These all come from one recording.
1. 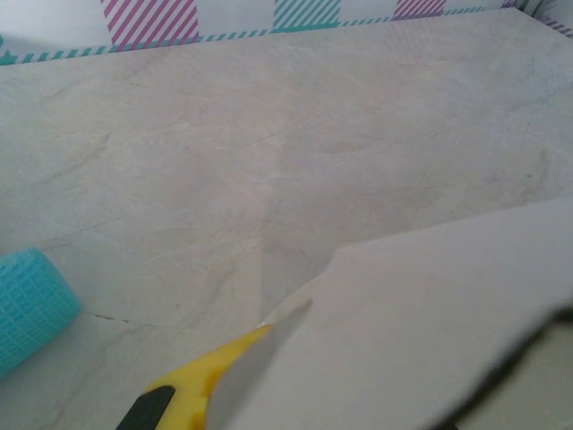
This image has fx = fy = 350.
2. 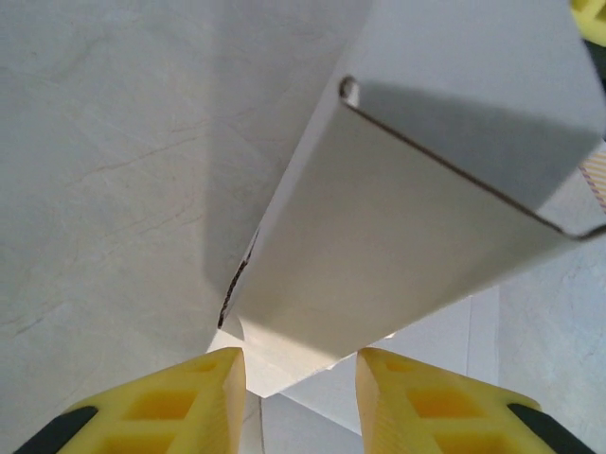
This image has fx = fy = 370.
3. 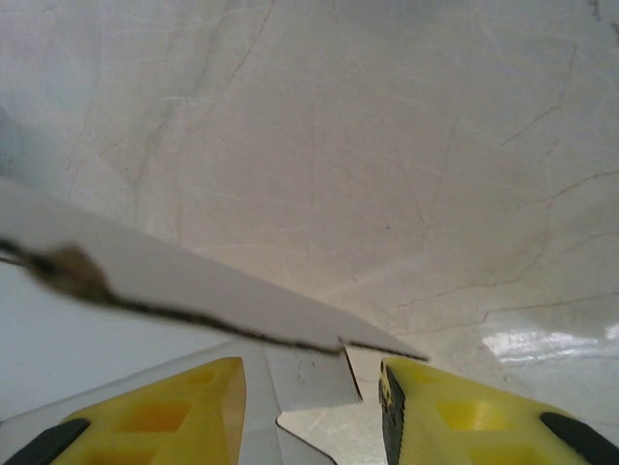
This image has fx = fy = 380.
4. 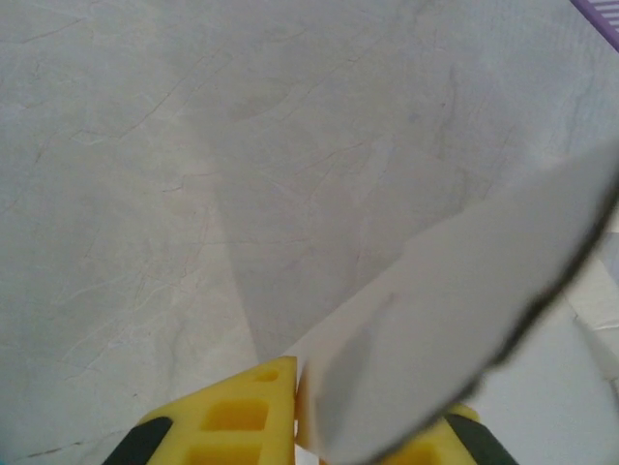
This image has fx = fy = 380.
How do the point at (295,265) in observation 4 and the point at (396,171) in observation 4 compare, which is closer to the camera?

The point at (295,265) in observation 4.

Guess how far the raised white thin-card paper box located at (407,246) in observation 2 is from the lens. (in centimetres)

Approx. 5.5cm.

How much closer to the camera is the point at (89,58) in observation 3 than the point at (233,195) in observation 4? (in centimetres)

4.4cm.

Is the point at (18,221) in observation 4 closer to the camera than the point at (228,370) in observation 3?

No.

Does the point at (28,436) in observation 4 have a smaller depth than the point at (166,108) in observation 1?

Yes.

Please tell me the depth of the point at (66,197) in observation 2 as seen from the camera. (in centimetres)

Approx. 14.5cm.

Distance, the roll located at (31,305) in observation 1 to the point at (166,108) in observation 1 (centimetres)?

Approx. 18.6cm.

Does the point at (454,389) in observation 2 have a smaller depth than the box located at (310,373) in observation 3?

Yes.

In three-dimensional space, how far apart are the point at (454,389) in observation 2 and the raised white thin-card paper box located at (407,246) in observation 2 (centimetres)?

Approx. 3.4cm.

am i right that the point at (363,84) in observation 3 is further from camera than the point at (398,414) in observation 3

Yes.

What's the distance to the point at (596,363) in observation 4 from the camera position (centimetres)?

Approx. 24.8cm.

